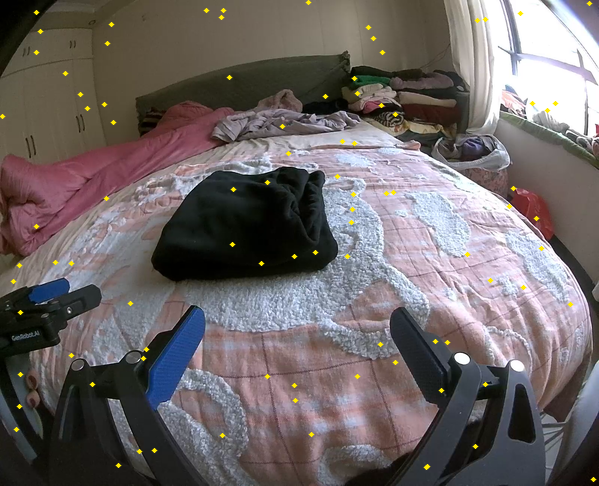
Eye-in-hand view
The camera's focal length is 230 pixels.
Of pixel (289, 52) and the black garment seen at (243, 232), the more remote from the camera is pixel (289, 52).
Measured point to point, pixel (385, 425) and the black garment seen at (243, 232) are 211 mm apart.
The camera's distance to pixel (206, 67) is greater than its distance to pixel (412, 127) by 273 mm.
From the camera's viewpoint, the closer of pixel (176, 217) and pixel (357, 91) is pixel (176, 217).
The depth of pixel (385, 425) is 114 mm.
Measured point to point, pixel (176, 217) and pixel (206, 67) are 2289 mm apart.
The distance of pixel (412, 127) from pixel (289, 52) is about 1352 mm.
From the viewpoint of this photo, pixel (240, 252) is 214 mm away.
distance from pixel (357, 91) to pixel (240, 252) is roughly 1719 mm
